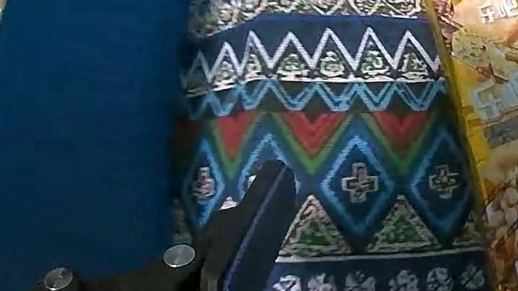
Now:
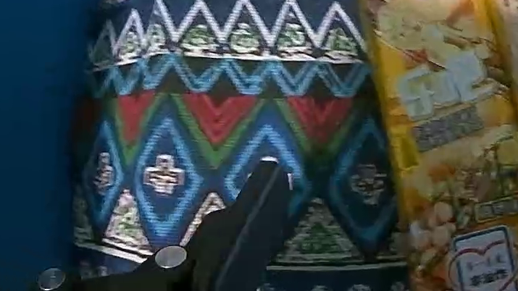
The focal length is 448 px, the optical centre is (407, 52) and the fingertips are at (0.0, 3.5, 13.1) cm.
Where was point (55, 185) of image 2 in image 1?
[152, 197]
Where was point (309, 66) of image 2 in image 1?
[389, 86]
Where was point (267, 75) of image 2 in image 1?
[354, 94]
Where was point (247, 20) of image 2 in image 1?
[333, 49]
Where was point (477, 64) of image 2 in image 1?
out of view
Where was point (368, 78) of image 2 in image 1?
[440, 93]
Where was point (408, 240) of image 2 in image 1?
[484, 221]
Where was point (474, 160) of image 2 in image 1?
out of view
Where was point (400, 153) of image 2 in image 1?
[476, 150]
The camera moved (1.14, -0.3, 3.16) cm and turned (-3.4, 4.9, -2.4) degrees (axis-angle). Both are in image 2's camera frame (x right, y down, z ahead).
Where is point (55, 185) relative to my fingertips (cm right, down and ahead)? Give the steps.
Match in image 1: (152, 197)
Lens distortion: too large to triangulate
Estimated depth ~ 13.0 cm
Right of the camera ~ -13.9 cm
Down from the camera ~ 5.3 cm
From the fingertips = (right, down, depth) - fingertips = (-13.9, 5.3, 13.0) - (0.0, 3.5, 13.1) = (-13.9, 1.8, -0.1) cm
Between the fingers? no
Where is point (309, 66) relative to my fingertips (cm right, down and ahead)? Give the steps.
Match in image 1: (389, 86)
Lens distortion: small
Corrected for the turn = (389, 86) rotated by (3.4, -4.9, 2.4) degrees = (350, 58)
Disparity in x = 350 - 309 = 41 px
Pixels from centre = 350 - 407 = -57 px
Depth = (focal length * move right - pixels from centre * move ahead) / disparity = (448 * 1.14 - (-57) * 3.16) / 41 = (510.72 - (-180.12)) / 41 = 690.84 / 41 = 16.8 cm
Right of the camera = (x - centre x) * depth / focal length = (309 - 407) * 16.8 / 448 = -3.7 cm
Down from the camera = (y - centre y) * depth / focal length = (66 - 52) * 16.8 / 448 = 0.5 cm
From the fingertips = (right, down, depth) - fingertips = (-3.7, 0.5, 16.8) - (0.0, 3.5, 13.1) = (-3.7, -3.0, 3.7) cm
Between the fingers? no
